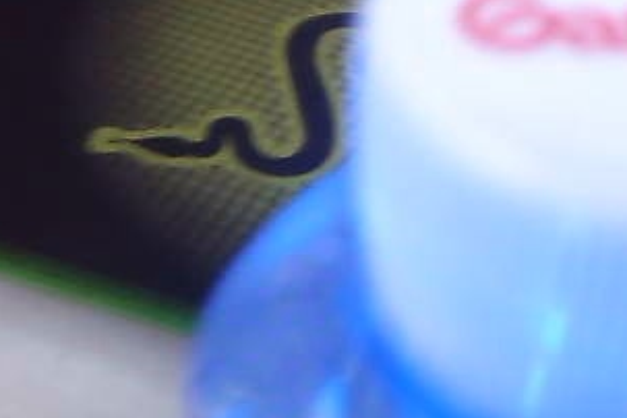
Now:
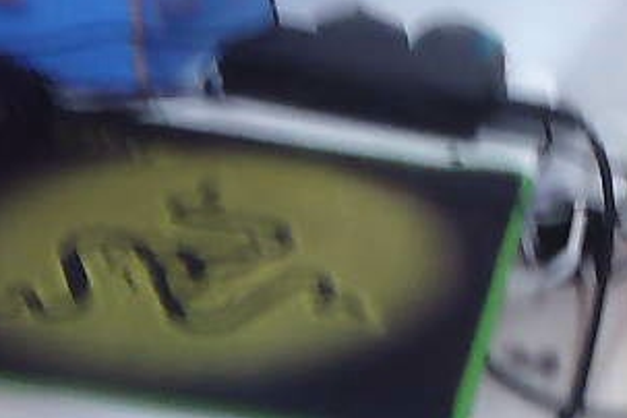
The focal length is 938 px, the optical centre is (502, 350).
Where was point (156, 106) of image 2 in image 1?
out of view
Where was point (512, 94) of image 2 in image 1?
out of view
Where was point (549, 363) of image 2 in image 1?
out of view
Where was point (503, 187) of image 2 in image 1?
out of view
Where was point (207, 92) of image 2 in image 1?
out of view
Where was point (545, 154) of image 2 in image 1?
out of view
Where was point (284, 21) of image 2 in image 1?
out of view
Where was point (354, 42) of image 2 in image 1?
out of view
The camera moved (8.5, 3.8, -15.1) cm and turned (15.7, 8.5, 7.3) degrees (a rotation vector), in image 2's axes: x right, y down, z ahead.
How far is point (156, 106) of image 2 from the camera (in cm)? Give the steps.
In image 1: out of view, so can't triangulate
Estimated depth: about 51.7 cm
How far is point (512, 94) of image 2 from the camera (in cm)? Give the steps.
In image 1: out of view, so can't triangulate
Estimated depth: about 54.6 cm
